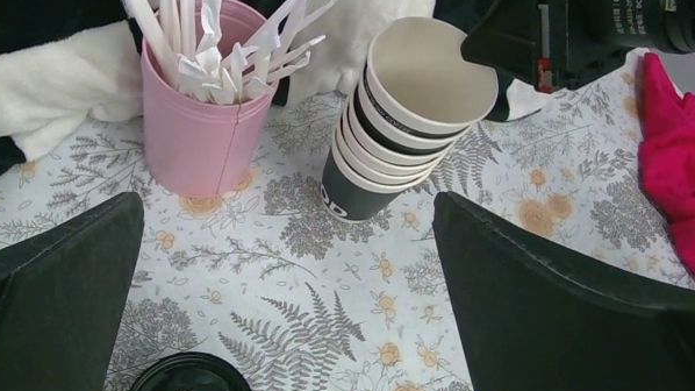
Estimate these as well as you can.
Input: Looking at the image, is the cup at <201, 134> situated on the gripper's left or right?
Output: left
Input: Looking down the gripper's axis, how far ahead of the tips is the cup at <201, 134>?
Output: roughly 157 mm
